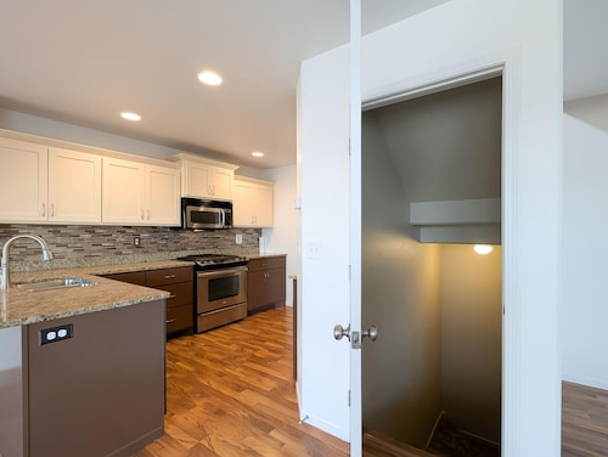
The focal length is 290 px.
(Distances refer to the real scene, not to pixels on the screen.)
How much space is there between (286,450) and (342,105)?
84.3 inches

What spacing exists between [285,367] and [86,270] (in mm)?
2356

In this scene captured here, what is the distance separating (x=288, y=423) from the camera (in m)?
1.95

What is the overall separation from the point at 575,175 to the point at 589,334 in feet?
4.59

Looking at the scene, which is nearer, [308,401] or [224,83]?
[308,401]

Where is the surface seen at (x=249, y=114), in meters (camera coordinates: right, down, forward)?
(-0.49, -1.11, 2.95)

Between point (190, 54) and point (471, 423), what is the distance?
4287 millimetres

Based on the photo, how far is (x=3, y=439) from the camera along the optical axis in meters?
1.70

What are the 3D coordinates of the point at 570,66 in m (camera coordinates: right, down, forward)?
(1.88, -1.13, 1.81)

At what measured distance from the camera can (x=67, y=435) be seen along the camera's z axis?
1.58 metres

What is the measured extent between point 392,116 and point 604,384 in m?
2.89

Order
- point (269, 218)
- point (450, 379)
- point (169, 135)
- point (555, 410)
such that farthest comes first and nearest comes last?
point (269, 218)
point (169, 135)
point (450, 379)
point (555, 410)

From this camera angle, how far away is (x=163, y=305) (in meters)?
2.00

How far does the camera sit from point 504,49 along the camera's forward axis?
3.89 ft

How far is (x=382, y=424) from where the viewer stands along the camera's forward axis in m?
2.17

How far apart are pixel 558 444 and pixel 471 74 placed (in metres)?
1.66

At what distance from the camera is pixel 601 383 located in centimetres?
211

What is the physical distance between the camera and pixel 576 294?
223cm

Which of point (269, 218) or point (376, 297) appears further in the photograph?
point (269, 218)

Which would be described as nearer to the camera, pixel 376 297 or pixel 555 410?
pixel 555 410

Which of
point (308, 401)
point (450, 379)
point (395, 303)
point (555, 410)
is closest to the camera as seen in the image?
point (555, 410)

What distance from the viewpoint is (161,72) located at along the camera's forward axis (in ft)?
7.28

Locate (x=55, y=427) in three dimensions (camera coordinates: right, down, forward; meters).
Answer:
(-1.21, 0.99, 1.55)
